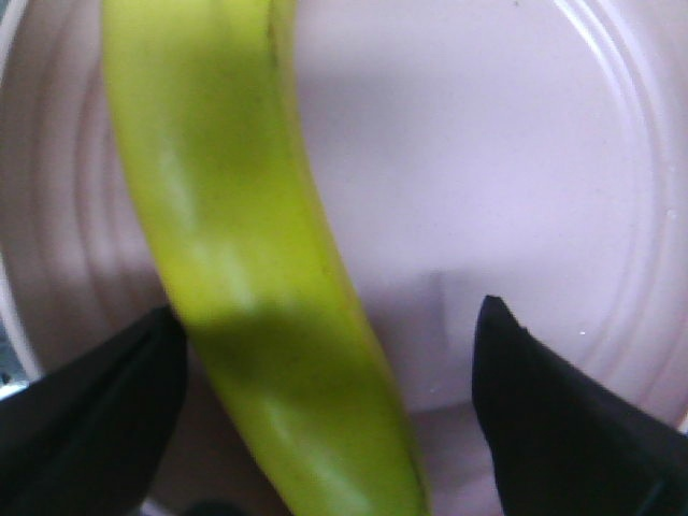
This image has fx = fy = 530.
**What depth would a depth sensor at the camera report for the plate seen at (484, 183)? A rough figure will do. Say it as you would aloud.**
Sixteen centimetres

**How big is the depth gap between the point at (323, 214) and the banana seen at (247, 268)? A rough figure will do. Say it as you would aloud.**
Two centimetres

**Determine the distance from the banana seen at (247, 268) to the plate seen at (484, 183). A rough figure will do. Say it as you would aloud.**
Nine centimetres

